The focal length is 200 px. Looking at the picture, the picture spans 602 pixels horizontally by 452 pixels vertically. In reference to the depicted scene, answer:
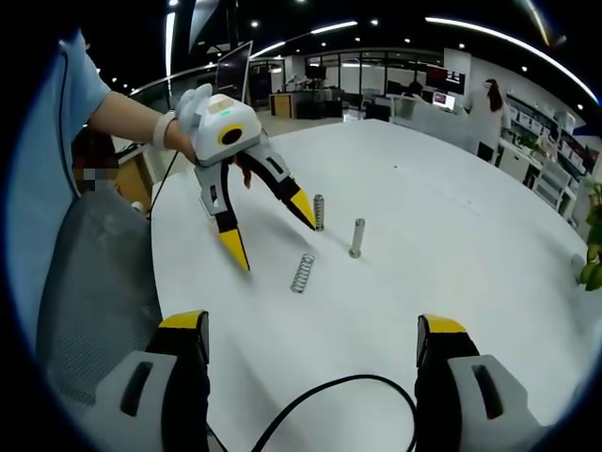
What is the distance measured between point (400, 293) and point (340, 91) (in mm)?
5711

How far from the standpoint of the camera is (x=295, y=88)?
4.42 metres

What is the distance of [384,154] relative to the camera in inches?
21.68

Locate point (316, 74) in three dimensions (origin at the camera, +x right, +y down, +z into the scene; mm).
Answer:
(173, -3753, 3767)

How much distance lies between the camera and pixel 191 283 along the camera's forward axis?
235 millimetres

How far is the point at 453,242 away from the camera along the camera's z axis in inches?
10.73

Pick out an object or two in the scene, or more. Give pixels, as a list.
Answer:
- spring-fitted pin [319,212]

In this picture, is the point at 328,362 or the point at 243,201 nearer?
the point at 328,362

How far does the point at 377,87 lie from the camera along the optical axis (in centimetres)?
440.1

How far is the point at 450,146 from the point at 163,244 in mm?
1115

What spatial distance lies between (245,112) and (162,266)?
266 mm

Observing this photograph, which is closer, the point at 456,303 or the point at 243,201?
the point at 456,303

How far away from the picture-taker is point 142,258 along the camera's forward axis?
0.907 feet

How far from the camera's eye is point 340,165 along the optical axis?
48.8cm

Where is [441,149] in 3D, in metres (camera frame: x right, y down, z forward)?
(0.560, -0.341, 0.659)

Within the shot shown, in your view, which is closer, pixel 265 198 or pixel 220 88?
pixel 265 198

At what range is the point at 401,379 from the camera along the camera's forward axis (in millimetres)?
140

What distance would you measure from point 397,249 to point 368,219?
75 mm
